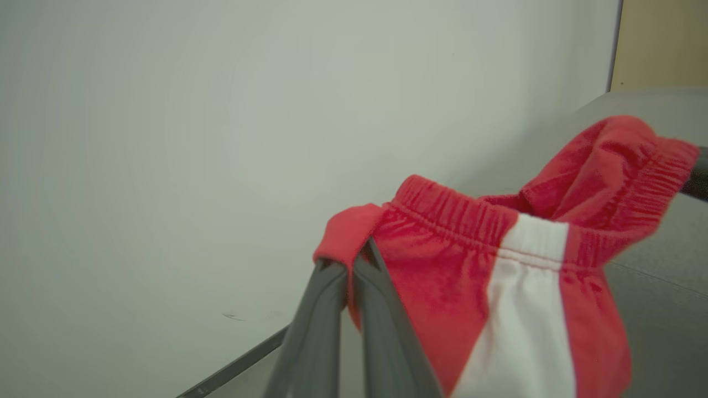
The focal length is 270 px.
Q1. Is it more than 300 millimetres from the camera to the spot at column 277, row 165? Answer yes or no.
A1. yes

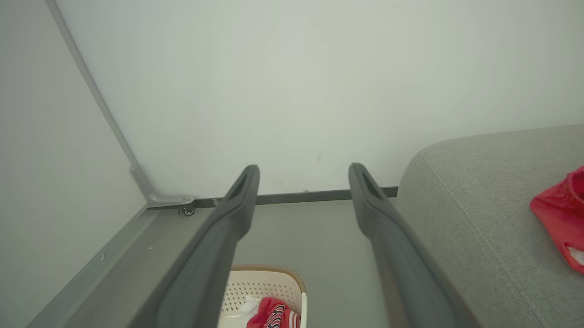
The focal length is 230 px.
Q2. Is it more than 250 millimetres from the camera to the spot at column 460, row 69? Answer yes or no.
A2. yes

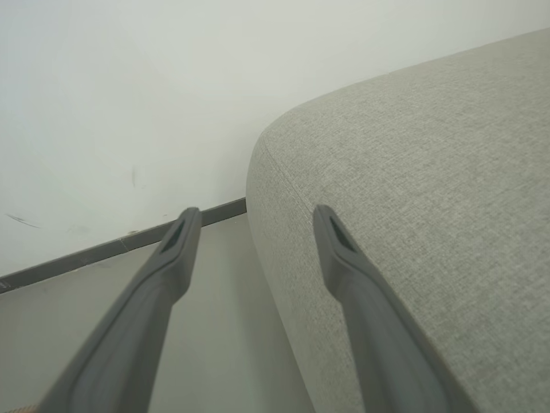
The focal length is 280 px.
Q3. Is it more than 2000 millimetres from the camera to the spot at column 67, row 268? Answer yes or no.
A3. no

